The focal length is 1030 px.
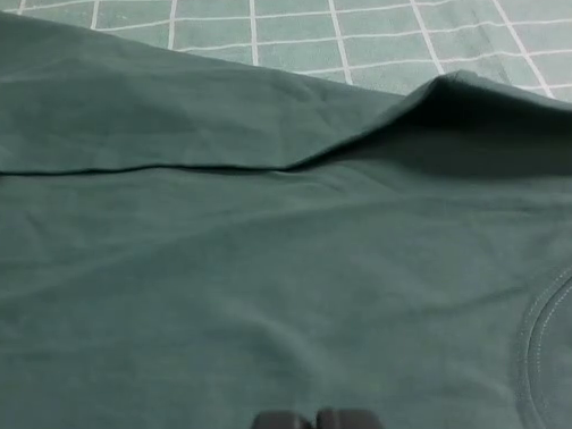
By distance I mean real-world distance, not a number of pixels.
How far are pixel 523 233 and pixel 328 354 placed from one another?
10.5 cm

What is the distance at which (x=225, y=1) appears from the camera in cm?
63.7

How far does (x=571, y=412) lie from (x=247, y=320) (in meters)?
0.118

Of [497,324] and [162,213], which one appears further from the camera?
[162,213]

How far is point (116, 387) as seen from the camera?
1.152 feet

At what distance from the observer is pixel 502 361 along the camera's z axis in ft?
1.151

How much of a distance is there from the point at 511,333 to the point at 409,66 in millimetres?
219

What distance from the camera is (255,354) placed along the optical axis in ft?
1.187

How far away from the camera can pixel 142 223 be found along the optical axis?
1.424ft

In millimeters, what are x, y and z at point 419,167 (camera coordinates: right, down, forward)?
(60, -21, 459)

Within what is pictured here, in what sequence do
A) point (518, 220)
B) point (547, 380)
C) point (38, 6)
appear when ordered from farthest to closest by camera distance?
point (38, 6) → point (518, 220) → point (547, 380)

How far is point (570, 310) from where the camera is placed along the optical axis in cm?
37.0

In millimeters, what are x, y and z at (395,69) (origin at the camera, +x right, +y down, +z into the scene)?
(58, -77, 544)

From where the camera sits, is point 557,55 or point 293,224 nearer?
point 293,224

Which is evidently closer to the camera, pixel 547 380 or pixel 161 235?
pixel 547 380

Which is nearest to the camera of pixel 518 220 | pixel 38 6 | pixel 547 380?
pixel 547 380

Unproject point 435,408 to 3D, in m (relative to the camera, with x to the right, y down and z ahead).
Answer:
(0.049, 0.063, 0.335)

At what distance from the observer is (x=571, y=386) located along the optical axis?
339 mm

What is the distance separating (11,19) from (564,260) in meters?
0.348

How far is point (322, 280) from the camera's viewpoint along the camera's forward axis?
39.4cm

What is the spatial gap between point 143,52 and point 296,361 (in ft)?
0.837

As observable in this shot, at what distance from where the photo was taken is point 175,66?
539 millimetres

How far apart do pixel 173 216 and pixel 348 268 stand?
0.084 m
